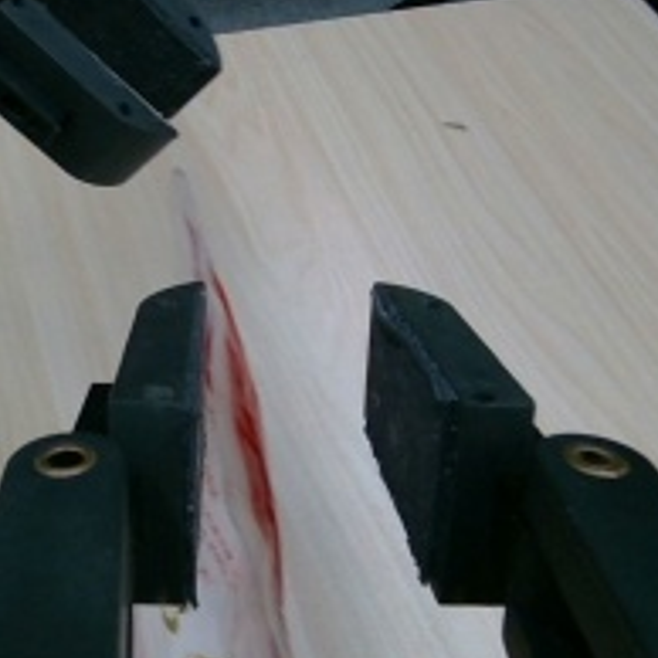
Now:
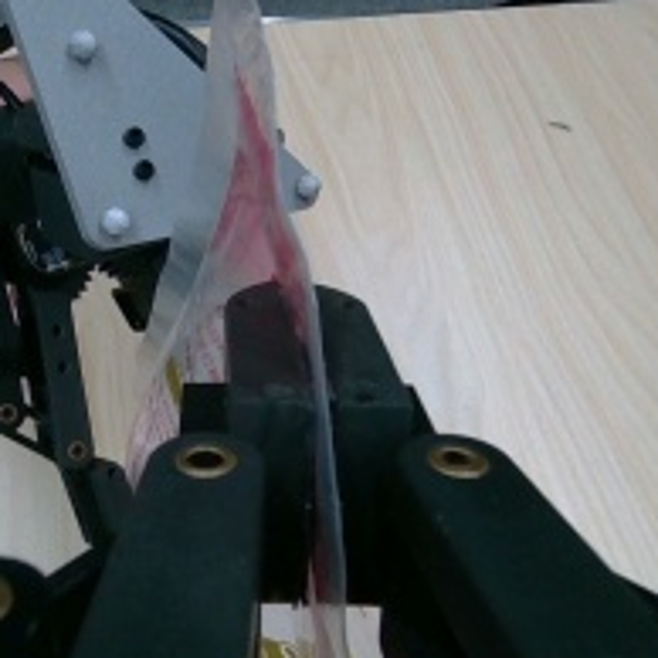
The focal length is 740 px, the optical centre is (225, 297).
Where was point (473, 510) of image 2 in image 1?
on the gripper
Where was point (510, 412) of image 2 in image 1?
hidden
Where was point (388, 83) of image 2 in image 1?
[276, 97]
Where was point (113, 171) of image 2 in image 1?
moved
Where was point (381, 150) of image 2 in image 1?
[277, 169]
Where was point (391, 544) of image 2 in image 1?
on the gripper
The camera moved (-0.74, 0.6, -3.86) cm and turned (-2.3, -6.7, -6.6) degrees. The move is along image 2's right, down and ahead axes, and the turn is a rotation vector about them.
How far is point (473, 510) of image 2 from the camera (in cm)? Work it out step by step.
In image 1: it moves with the camera, so can't triangulate
Depth ≈ 6.5 cm
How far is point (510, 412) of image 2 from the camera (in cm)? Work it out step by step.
In image 1: hidden, so can't triangulate
Depth ≈ 36.9 cm
